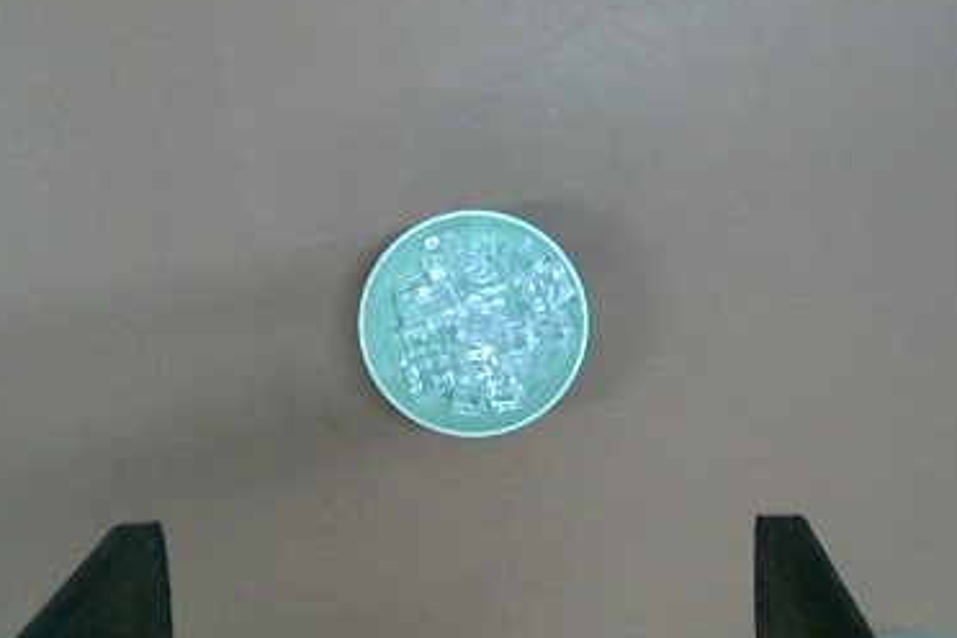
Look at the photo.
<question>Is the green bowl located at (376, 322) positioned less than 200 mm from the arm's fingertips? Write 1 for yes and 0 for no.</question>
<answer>0</answer>
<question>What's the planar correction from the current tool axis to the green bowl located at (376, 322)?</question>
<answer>76 mm left, 80 mm down</answer>
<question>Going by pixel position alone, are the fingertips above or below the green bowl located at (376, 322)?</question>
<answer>below</answer>
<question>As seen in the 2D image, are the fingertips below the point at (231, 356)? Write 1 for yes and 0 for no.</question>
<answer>1</answer>
